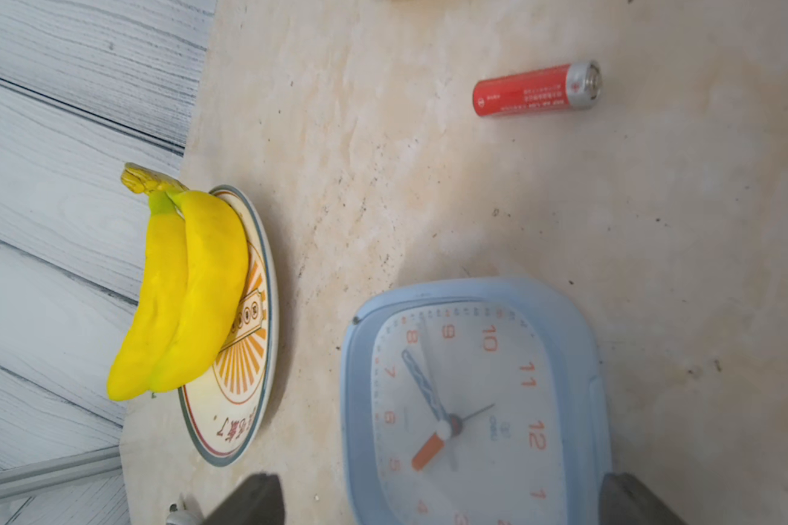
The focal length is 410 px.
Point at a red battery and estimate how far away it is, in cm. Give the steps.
Position in the image: (564, 87)
Edge pixels: (473, 101), (600, 82)
Size in the image = √((600 - 473)² + (101 - 82)²) = 128 px
Real size ≈ 4.4 cm
Distance from the camera = focal length · real size / size in the image = 410 · 4.4 / 128 = 14.1 cm
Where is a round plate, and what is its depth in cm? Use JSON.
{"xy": [226, 396], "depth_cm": 30.3}
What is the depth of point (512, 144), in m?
0.15
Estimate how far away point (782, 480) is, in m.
0.10
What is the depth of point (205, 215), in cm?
28.7
